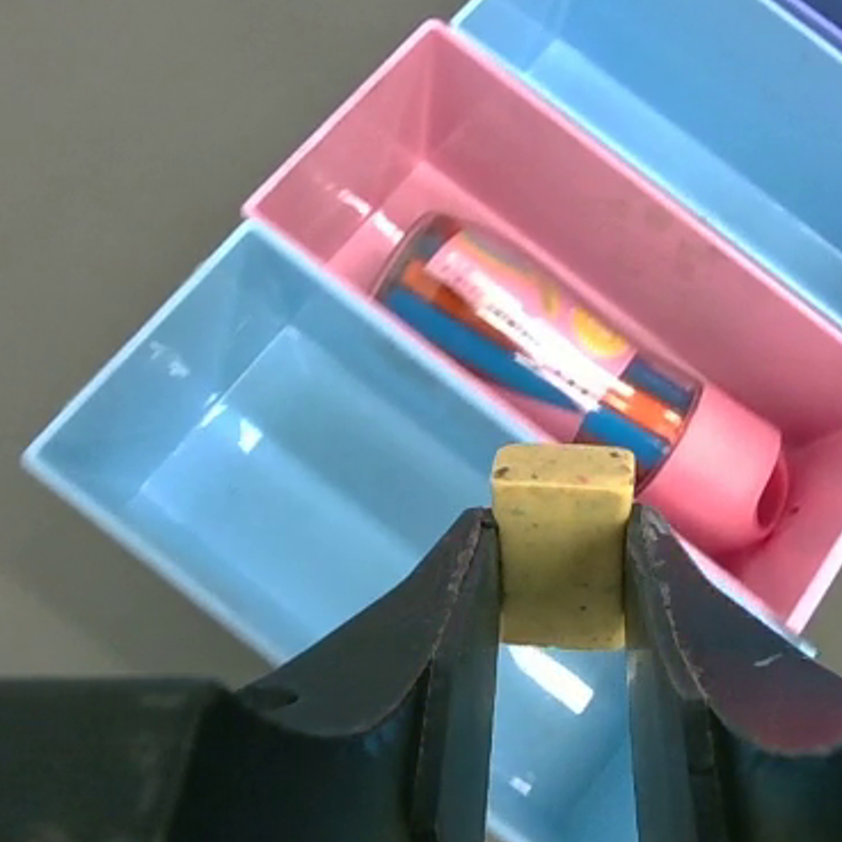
Q: Versus the pink bin seen at [442, 133], is the light blue bin seen at [733, 104] further right or further left in the image?
A: Right.
Q: Pretend the robot grabs the light blue bin seen at [733, 104] and brings it to the small pale tan eraser-like block seen at [559, 495]. Does the gripper carry it left or right in the frame?
A: Left.
Q: which direction in depth does the pink bin seen at [442, 133] travel to get to the small pale tan eraser-like block seen at [559, 495]: farther from the camera or closer to it?
A: Closer.
Q: in the picture, is the pink bin seen at [442, 133] down or up relative to the small pale tan eraser-like block seen at [559, 495]?
A: Up.
Q: To place the small pale tan eraser-like block seen at [559, 495] at the light blue bin seen at [733, 104], would a person move it down or up in the picture?
A: Up.
